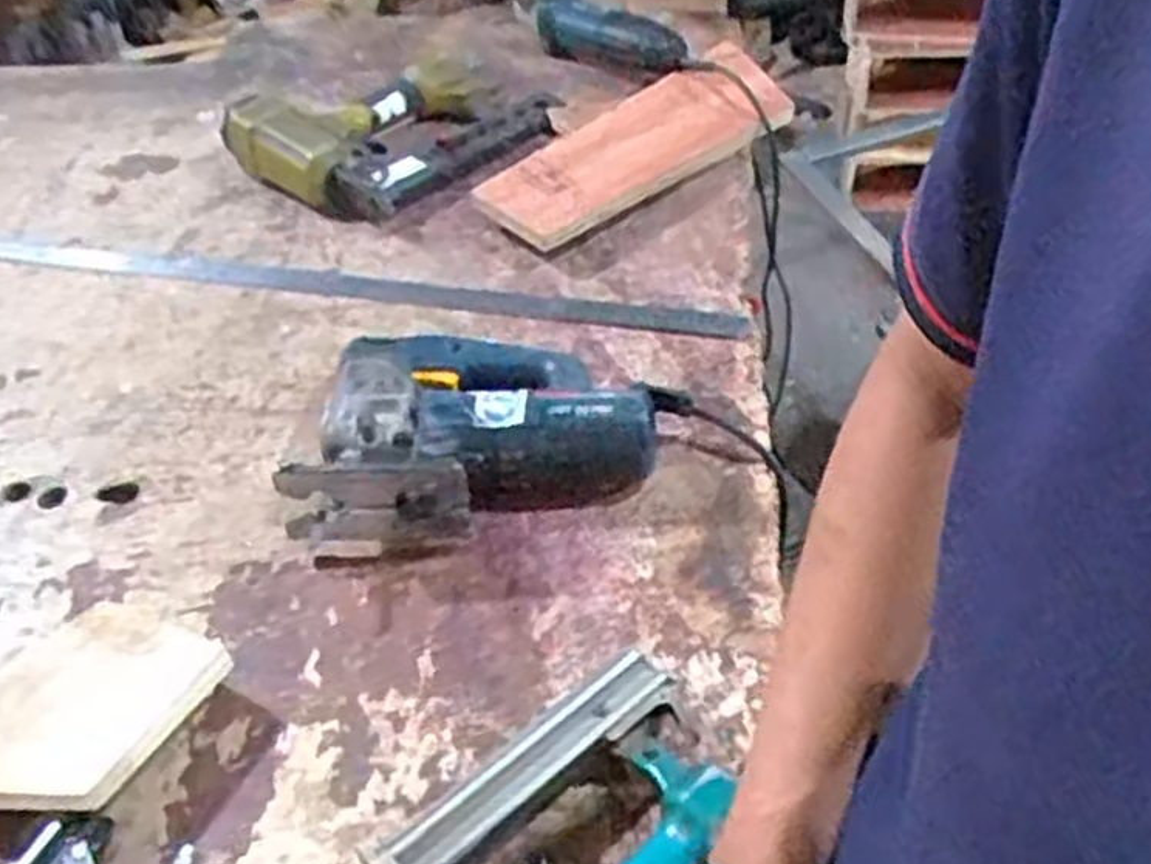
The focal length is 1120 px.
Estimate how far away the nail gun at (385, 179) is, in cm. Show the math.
Edges: (237, 163), (556, 102)
Real size ≈ 34.6 cm
Size in the image = √((556 - 237)² + (163 - 102)²) = 325 px
Distance from the camera = focal length · real size / size in the image = 1120 · 34.6 / 325 = 119.2 cm
